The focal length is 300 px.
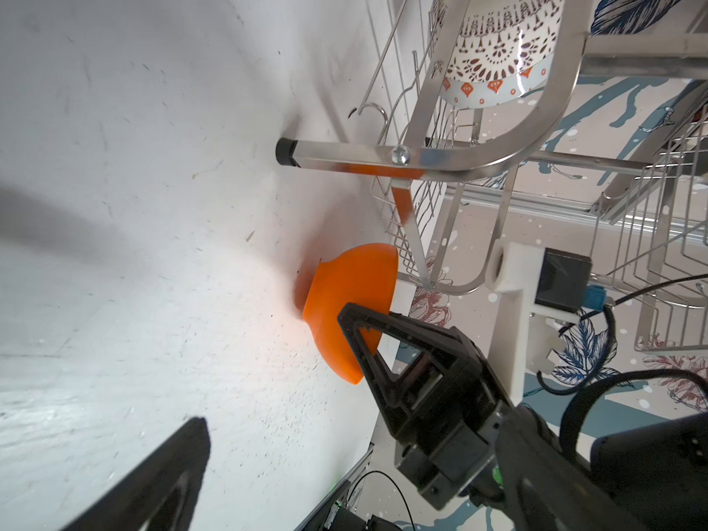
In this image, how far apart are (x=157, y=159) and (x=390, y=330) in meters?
0.150

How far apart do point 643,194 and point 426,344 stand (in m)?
0.737

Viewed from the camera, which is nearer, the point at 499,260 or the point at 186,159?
the point at 186,159

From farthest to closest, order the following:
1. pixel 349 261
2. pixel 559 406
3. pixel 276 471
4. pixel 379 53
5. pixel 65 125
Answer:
pixel 559 406 > pixel 276 471 > pixel 379 53 > pixel 349 261 > pixel 65 125

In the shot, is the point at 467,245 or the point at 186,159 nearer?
the point at 186,159

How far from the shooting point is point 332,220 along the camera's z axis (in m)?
0.279

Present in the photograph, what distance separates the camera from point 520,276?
6.93 inches

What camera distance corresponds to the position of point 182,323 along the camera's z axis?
0.156 metres

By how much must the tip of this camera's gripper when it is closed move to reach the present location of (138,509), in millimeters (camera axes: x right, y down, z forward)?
(-45, 0, -30)

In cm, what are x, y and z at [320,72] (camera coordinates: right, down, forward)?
(-2.4, -12.7, 20.7)

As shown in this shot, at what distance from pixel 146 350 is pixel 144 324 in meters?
0.013

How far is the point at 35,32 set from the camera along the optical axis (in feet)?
0.276

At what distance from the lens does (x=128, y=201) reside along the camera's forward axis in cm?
11.8

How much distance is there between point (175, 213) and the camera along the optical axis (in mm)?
137

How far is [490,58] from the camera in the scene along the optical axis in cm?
22.2

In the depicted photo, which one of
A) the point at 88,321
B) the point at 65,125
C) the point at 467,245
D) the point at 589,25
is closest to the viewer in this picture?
the point at 65,125

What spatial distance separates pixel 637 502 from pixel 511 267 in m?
0.116

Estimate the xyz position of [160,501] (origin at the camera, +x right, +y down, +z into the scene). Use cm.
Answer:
(-4.7, 5.3, 7.3)

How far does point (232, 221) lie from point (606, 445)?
0.775 feet

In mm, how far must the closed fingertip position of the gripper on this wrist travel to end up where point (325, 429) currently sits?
358

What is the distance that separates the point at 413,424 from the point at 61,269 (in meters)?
0.180

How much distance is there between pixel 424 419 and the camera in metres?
0.178

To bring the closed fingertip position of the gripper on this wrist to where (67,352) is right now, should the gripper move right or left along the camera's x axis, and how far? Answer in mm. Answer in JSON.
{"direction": "left", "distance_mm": 107}

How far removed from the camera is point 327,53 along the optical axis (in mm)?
209

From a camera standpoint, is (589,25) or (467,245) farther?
(467,245)

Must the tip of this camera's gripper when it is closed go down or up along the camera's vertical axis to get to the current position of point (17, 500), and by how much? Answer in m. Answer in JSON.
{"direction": "down", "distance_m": 0.032}

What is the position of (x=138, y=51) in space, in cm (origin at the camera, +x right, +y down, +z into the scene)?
(-7.9, -7.4, 10.7)
